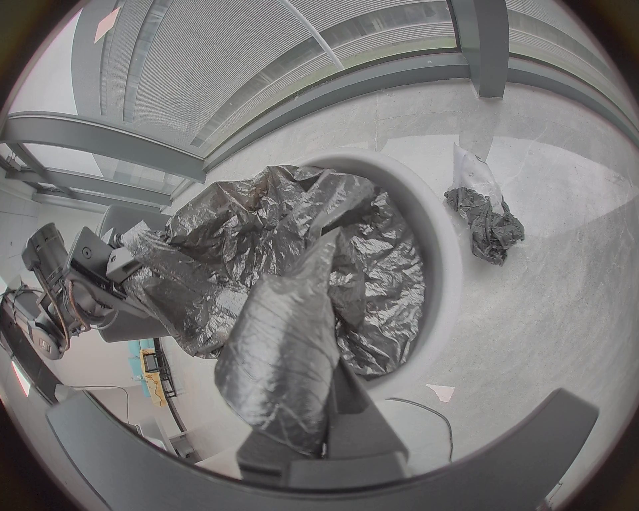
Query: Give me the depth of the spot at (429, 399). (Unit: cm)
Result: Around 23.2 cm
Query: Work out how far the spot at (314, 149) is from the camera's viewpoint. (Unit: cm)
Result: Around 42.8 cm
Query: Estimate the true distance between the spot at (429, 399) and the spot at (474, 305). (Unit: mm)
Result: Around 199 mm
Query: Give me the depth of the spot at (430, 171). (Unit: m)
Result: Around 0.269 m
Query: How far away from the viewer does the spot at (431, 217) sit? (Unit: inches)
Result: Around 3.6 in
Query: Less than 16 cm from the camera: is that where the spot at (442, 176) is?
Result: No
